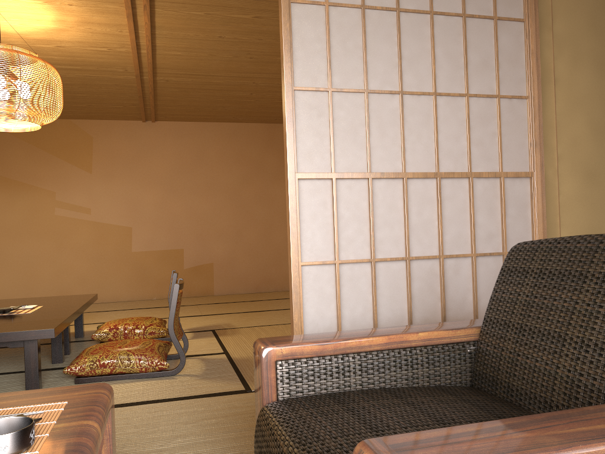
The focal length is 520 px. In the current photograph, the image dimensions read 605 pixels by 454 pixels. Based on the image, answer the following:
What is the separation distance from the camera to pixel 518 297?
1.32 metres

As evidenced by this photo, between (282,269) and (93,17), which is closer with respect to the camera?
(93,17)

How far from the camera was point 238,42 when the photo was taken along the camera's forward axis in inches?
179

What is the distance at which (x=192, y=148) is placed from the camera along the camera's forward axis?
7.49 metres

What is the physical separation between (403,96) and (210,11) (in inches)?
68.2

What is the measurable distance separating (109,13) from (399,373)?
11.9 feet

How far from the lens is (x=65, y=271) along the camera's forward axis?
7.03 meters

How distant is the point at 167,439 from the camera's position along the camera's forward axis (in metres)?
2.10

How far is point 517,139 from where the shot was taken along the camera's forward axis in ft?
10.9

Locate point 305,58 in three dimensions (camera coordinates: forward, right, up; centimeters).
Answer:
(281, 1, 96)

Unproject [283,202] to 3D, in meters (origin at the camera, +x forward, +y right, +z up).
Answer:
(7.83, -0.28, 0.52)

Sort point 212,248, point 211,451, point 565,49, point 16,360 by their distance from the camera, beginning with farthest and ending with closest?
1. point 212,248
2. point 16,360
3. point 565,49
4. point 211,451

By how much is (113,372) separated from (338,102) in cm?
200

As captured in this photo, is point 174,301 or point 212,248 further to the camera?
point 212,248

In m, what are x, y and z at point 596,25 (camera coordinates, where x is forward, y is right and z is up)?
(2.14, 1.20, 0.86)

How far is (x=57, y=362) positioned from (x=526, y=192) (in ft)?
10.9

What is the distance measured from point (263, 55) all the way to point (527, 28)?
3271mm

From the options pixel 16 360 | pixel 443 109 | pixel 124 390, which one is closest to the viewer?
pixel 124 390

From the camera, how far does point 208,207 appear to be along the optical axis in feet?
24.7

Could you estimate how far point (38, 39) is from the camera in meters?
4.32

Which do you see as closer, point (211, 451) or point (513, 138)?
point (211, 451)

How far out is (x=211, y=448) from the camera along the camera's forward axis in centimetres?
200

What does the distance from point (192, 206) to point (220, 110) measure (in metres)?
1.44
